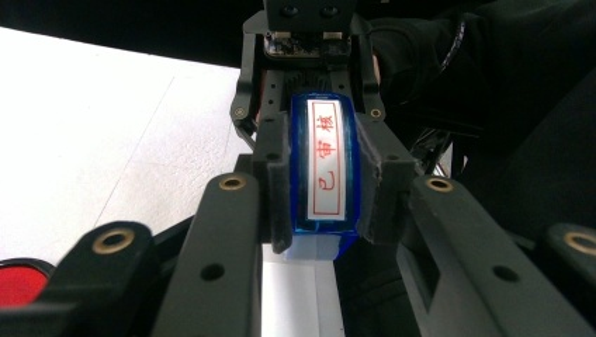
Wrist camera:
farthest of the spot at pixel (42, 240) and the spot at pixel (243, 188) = The spot at pixel (42, 240)
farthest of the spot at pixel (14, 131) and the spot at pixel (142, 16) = The spot at pixel (142, 16)
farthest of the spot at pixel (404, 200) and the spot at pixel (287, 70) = The spot at pixel (287, 70)
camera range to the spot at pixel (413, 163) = 3.4 inches
